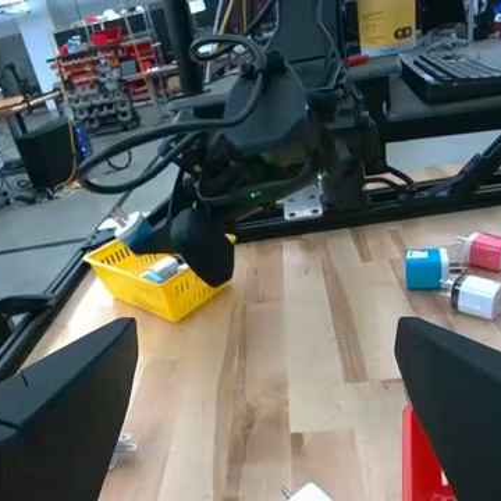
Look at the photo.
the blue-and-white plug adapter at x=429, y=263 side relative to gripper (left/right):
right
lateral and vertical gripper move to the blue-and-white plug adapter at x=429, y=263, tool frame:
right: 0.174 m and down: 0.094 m
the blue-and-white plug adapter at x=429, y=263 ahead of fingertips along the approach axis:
0.290 m
